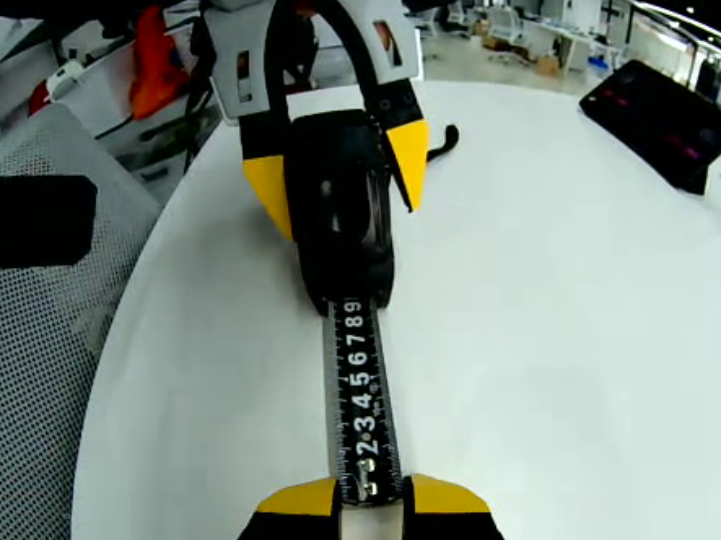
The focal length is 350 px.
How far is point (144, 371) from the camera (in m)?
0.167
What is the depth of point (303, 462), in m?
0.136
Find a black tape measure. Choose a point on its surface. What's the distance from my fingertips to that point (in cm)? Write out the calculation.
Where the fingertips would meet: pixel (384, 463), depth ≈ 12.5 cm
Black tape measure: pixel (363, 426), depth ≈ 13.0 cm
Ahead = object depth − fingertip depth = 13.0 − 12.5 = 0.5 cm
Right of the fingertips ≈ -0.8 cm
Down from the fingertips ≈ -1.4 cm
Distance = √(ahead² + right² + down²) = √(0.5² + (-0.8)² + (-1.4)²) = 1.7 cm
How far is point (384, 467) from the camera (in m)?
0.119
